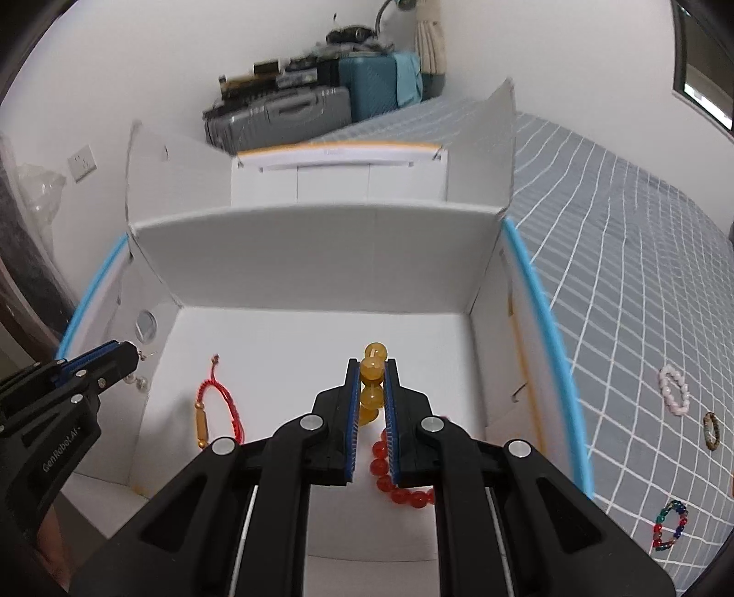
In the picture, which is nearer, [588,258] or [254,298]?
[254,298]

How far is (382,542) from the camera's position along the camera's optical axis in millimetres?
144

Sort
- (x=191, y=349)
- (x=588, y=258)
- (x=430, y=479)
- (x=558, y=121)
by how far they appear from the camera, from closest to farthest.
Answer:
(x=430, y=479) → (x=191, y=349) → (x=588, y=258) → (x=558, y=121)

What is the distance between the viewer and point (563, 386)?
0.344ft

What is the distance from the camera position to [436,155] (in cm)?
38.1

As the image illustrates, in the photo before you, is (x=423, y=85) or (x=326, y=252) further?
(x=423, y=85)

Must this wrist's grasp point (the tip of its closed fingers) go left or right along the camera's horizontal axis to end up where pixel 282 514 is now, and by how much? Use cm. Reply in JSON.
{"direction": "left", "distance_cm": 1.9}

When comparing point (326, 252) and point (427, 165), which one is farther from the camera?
point (427, 165)

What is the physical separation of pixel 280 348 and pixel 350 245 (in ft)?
0.385

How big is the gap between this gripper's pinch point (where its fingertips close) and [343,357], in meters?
0.118

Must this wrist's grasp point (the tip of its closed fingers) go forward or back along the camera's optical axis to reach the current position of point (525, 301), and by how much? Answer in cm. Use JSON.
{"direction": "forward", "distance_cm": 1.9}

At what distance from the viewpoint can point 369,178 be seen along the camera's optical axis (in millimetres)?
391

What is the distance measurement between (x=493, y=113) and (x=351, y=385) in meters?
0.244

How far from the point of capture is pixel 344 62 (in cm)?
71.2

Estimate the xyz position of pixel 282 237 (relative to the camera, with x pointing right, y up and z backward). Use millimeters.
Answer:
(-71, 48, -206)

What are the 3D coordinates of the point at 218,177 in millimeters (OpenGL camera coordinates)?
(-239, 184, -353)

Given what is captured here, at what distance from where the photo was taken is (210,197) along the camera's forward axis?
34.0 centimetres

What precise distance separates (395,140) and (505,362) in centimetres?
68.9

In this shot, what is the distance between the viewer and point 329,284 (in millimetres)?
245

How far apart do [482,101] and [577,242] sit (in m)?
0.910

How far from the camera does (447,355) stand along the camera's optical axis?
0.242 meters

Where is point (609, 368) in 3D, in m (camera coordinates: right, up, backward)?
(0.254, -0.075, -0.220)

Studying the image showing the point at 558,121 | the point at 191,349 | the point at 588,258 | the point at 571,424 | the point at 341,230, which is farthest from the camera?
the point at 558,121

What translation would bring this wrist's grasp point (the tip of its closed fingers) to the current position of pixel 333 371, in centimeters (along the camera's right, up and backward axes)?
(-3.7, -2.5, -10.6)

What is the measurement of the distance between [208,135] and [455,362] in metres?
0.923

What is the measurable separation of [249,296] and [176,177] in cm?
18.5

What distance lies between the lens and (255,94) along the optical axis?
2.115 ft
